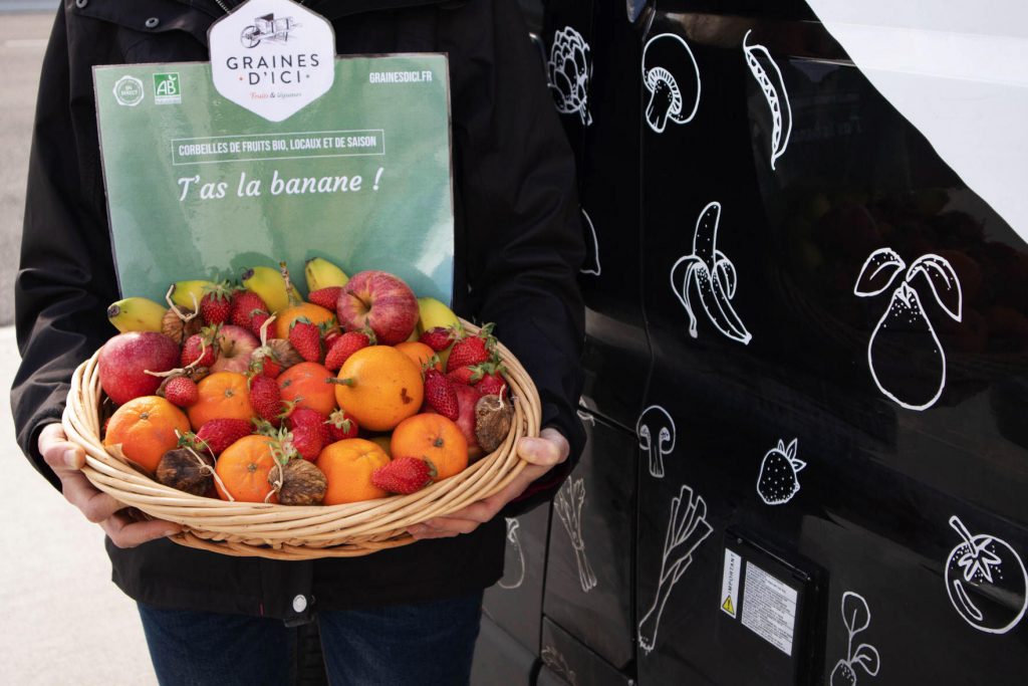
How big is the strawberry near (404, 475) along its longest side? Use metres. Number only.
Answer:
0.05
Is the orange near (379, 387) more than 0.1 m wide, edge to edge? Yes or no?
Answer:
no
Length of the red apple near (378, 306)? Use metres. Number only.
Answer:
0.07
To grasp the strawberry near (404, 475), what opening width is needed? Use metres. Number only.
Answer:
0.03
